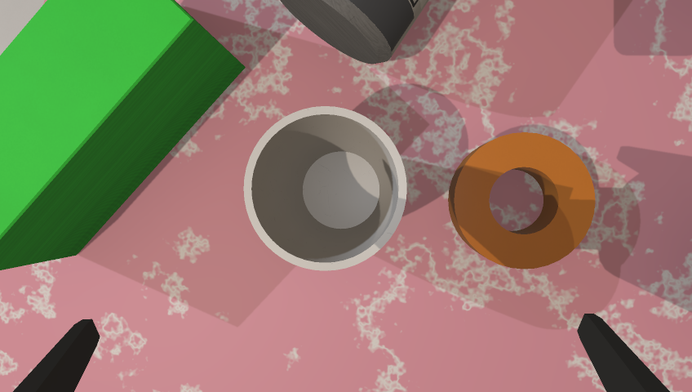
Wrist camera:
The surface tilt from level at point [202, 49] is 90 deg.
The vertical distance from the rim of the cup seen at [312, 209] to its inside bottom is 6.5cm.
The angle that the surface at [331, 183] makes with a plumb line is 90 deg.
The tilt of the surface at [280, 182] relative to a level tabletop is 83 deg.
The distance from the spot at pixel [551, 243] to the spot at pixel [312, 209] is 11.8cm.
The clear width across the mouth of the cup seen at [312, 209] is 5.6cm.
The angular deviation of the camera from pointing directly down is 5 deg.
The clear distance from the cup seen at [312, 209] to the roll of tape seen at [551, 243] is 2.9cm.
